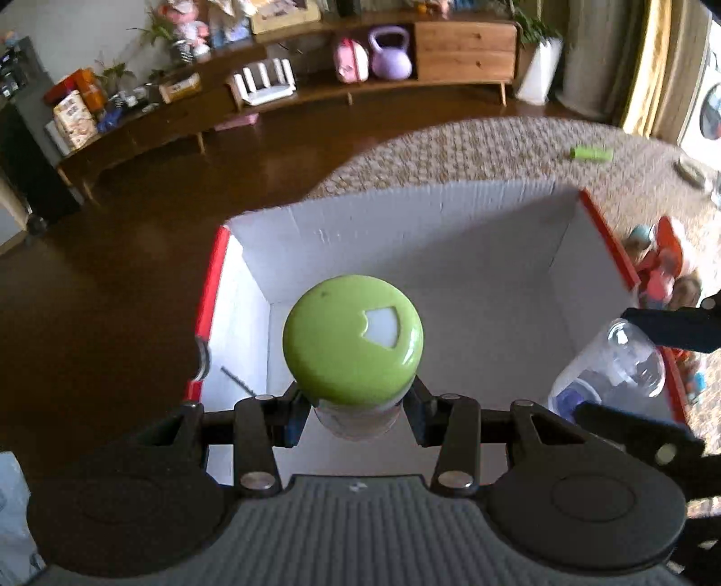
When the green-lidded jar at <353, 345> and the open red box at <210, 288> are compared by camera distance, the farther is the open red box.
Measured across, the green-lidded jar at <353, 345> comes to 4 cm.
